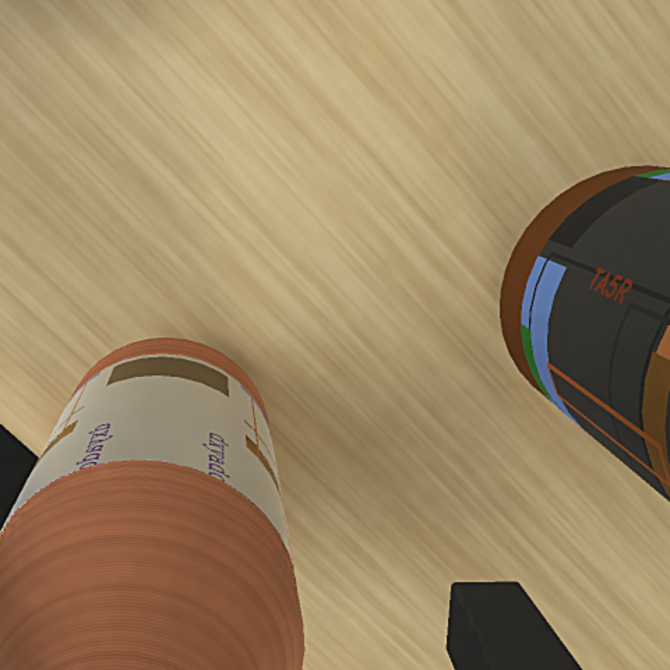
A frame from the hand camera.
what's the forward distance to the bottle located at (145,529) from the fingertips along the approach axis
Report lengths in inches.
0.4 in
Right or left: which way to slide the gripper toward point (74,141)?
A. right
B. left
B
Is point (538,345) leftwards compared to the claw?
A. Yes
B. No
B
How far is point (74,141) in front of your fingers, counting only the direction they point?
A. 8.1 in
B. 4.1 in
B
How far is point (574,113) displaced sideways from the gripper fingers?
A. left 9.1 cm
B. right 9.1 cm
B
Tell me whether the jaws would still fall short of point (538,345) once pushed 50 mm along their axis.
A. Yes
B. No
A
